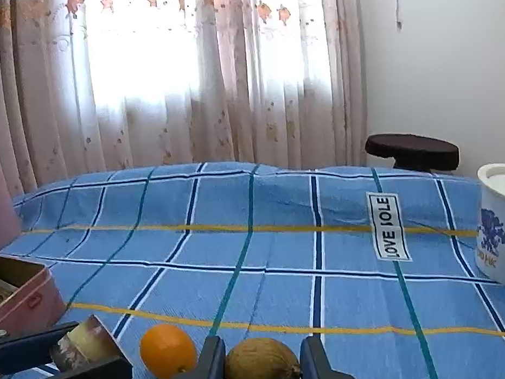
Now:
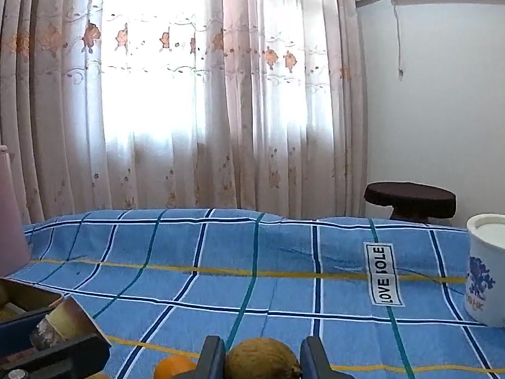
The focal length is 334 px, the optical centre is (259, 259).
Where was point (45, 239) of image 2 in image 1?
[35, 209]
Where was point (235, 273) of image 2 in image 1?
[230, 229]
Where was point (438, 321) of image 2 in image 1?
[448, 278]
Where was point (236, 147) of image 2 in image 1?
[232, 103]
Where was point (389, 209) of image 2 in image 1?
[391, 161]
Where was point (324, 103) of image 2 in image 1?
[321, 56]
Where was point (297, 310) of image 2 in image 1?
[297, 267]
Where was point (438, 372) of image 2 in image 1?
[450, 335]
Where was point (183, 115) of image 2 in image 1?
[174, 75]
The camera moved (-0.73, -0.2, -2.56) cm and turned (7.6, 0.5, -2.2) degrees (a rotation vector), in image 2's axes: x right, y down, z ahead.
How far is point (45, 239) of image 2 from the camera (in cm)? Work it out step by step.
Match in image 1: (35, 209)
Lens distortion: too large to triangulate
Estimated depth: about 52.4 cm
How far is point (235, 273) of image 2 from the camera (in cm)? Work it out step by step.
Match in image 1: (230, 229)
Lens distortion: small
Corrected for the turn = (230, 229) rotated by (-7.6, -0.5, 2.2) degrees = (227, 272)
Shift in x = 227 - 235 = -8 px, too small to triangulate
Estimated depth: about 41.2 cm
